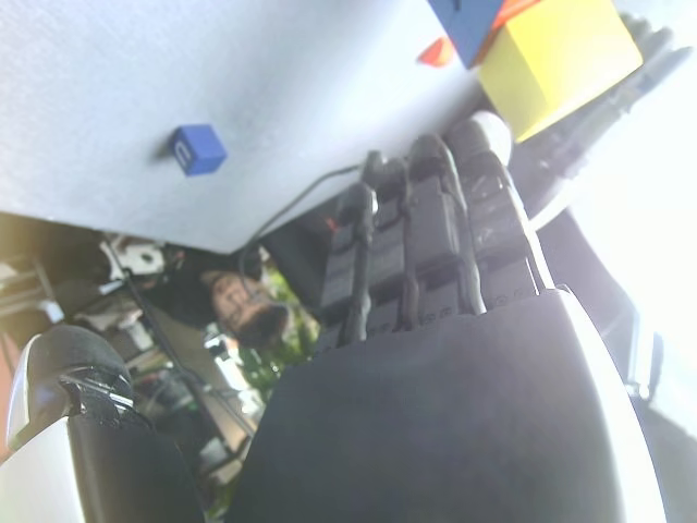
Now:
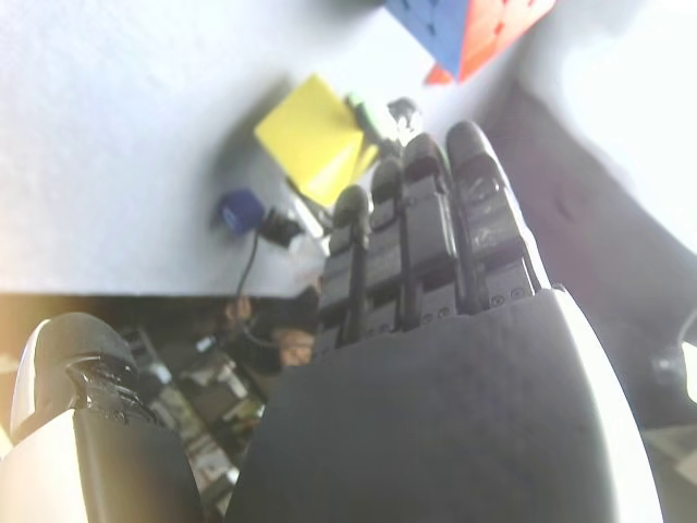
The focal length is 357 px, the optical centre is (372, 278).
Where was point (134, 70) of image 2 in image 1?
out of view
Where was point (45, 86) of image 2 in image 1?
out of view
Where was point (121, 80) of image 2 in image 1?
out of view
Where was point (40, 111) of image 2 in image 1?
out of view
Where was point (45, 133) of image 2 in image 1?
out of view
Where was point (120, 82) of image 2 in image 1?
out of view
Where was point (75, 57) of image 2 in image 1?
out of view
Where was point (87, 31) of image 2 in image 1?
out of view
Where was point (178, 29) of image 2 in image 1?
out of view
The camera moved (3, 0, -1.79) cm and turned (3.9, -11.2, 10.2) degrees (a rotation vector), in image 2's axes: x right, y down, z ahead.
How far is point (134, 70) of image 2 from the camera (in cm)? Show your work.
Same point in image 1: out of view, so can't triangulate
Estimated depth: about 21.0 cm
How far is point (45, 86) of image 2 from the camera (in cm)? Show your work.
Same point in image 1: out of view, so can't triangulate
Estimated depth: about 18.2 cm
